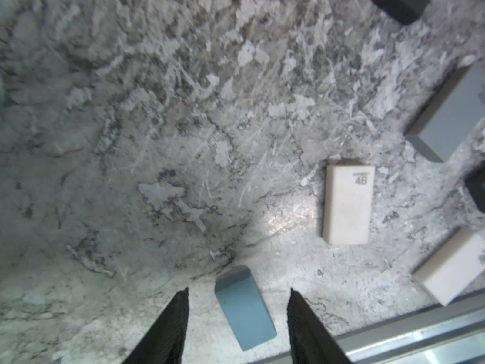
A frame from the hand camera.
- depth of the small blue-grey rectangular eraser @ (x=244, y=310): 124 millimeters
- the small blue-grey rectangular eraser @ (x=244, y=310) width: 25 millimeters
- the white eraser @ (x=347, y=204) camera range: 116 millimeters
